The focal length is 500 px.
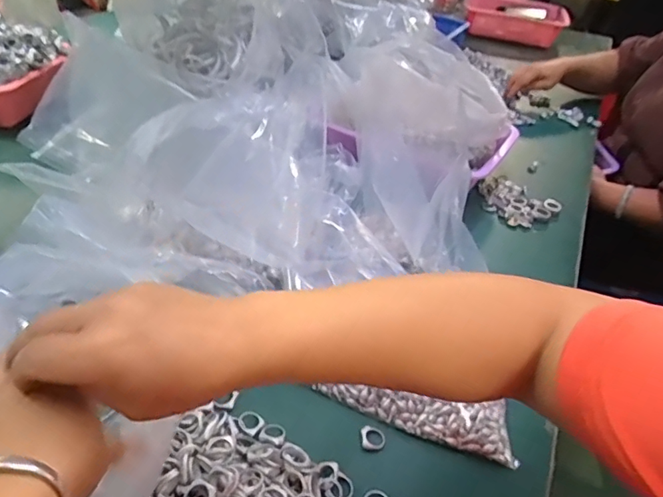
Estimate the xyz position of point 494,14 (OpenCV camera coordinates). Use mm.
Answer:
(409, -589, 1229)

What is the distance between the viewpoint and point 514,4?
48.97 inches

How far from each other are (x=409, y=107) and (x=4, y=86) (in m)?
0.606

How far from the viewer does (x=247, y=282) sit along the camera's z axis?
1.759ft

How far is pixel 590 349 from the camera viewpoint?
259 millimetres

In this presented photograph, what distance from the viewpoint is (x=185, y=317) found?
0.263 m

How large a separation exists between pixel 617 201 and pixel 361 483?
2.267ft

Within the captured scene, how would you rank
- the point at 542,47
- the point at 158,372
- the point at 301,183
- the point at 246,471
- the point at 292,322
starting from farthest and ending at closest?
the point at 542,47 > the point at 301,183 > the point at 246,471 > the point at 292,322 > the point at 158,372

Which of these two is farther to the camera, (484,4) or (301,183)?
(484,4)

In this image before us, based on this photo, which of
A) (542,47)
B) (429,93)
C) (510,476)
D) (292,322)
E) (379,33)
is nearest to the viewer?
(292,322)

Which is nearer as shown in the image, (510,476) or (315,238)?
(510,476)

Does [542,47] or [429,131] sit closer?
[429,131]

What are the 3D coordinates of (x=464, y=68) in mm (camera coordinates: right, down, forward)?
(219, -298, 809)

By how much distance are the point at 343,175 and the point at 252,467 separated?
1.042 ft

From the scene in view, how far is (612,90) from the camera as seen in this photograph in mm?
1001

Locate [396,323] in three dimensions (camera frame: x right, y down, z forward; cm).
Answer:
(3.7, 4.3, 28.8)

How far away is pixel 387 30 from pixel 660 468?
0.898m

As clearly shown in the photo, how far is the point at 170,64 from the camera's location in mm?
585

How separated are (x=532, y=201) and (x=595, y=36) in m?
0.717

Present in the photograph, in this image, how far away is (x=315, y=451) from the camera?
1.413 ft

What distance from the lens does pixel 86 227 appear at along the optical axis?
1.590 feet

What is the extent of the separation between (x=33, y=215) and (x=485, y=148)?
596 mm

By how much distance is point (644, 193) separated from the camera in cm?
80.3
